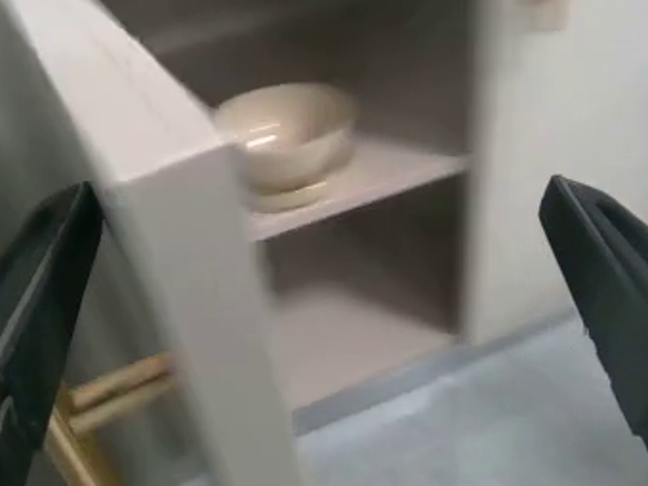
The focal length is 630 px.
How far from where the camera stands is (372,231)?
3.509ft

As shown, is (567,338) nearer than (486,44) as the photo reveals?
No

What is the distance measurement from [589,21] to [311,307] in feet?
1.762

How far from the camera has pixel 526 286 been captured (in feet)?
2.852

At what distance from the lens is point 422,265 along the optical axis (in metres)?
1.008

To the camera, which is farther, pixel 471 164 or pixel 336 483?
pixel 336 483

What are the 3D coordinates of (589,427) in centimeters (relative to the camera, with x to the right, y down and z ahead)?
(37.4, 26.2, 91.8)

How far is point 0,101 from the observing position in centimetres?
43.0

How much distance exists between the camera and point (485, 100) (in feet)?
2.110

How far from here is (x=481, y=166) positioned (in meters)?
0.696

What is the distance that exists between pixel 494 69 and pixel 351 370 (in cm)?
45.0

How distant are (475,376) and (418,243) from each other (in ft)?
0.745

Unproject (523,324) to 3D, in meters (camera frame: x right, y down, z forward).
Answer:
(0.281, 0.116, 0.917)

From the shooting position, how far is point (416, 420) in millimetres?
948

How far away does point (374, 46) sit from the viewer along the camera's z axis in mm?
914

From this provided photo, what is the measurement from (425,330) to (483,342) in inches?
3.13

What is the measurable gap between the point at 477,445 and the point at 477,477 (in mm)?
48

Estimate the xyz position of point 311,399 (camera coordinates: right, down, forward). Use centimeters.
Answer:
(-1.9, 21.0, 84.8)

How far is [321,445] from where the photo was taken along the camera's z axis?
0.933m

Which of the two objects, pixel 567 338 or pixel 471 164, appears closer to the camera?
pixel 471 164

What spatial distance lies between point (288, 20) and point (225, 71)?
17.4 cm
